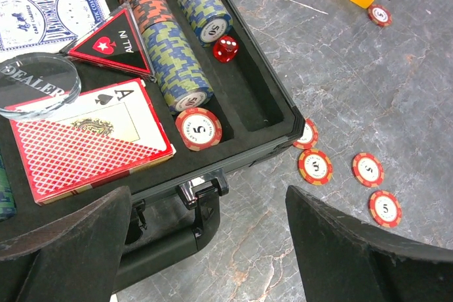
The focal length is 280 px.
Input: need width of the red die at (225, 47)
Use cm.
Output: Around 2.3 cm, I'd say.
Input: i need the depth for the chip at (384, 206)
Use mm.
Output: Looks like 301 mm.
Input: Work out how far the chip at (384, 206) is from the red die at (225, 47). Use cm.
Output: About 23.4 cm.
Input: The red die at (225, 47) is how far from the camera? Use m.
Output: Looks like 0.263 m.
